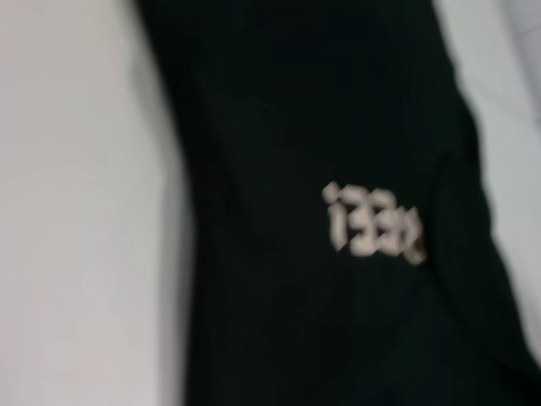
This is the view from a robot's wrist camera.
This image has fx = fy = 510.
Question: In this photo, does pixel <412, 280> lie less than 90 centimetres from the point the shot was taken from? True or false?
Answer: true

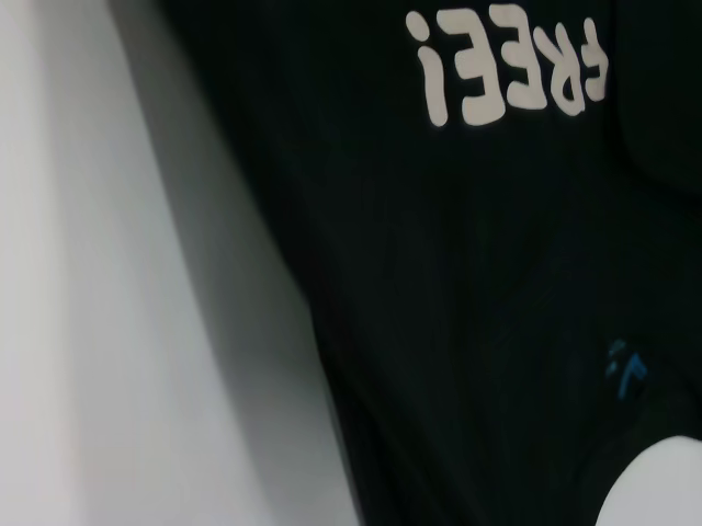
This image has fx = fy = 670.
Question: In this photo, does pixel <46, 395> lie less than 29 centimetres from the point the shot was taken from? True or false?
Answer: true

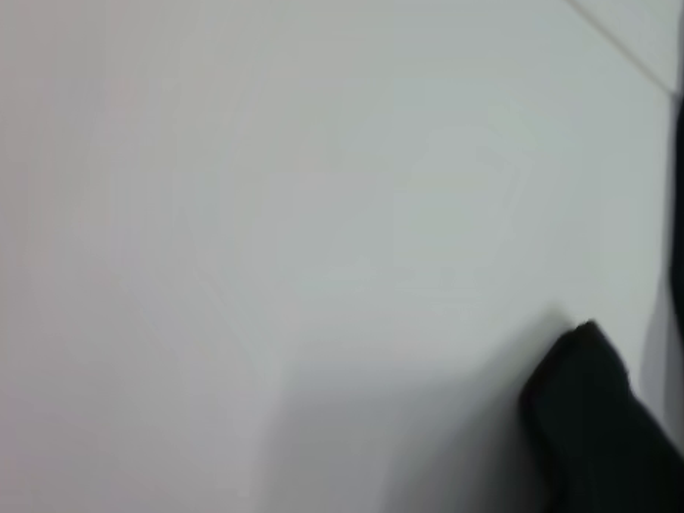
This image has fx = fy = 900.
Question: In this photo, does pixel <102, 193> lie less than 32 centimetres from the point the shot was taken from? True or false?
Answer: true

